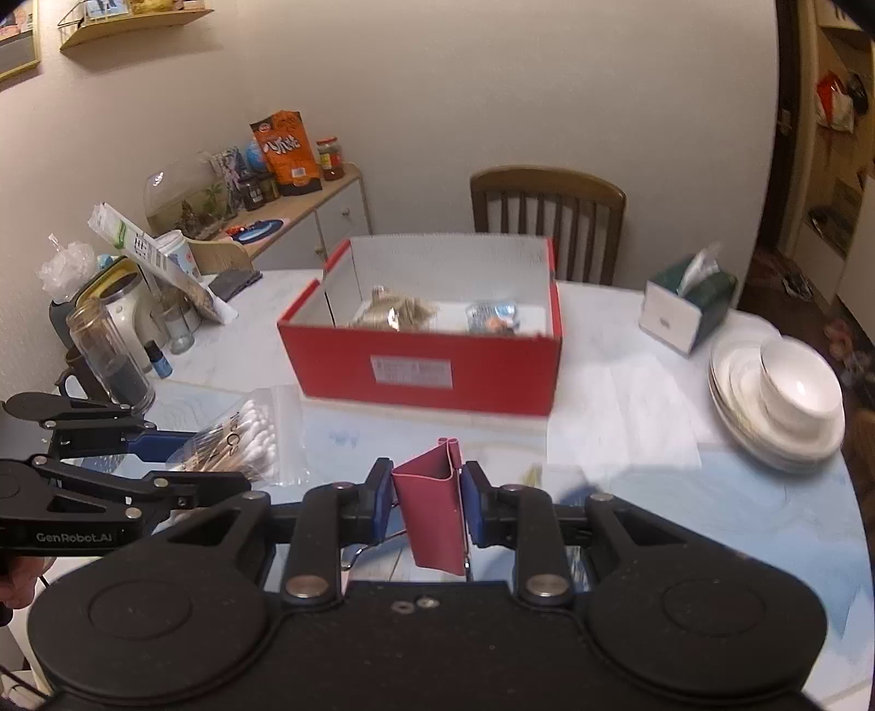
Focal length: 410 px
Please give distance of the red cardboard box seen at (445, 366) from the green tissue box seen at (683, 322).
31.1 cm.
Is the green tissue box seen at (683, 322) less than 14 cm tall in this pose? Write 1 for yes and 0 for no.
1
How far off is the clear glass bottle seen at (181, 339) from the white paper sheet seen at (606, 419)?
62.3 cm.
